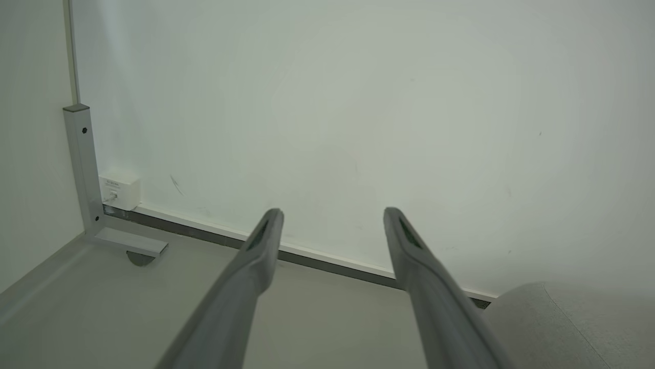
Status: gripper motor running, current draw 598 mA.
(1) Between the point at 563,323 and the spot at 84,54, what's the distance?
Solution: 46.5 inches
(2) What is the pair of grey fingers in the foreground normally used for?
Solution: Gripping and holding objects
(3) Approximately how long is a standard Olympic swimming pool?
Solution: 50 metres
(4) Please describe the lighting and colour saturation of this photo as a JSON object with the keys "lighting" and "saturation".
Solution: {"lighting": "dim", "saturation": "low"}
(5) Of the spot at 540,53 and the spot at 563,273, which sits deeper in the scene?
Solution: The spot at 563,273
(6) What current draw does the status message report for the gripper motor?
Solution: The reported current draw is 598 mA.
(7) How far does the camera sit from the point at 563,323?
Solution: 17.8 inches
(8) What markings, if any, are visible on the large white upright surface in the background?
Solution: The surface is mostly plain, with a few faint scuffs and small dark specks.
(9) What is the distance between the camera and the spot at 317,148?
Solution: 25.2 inches
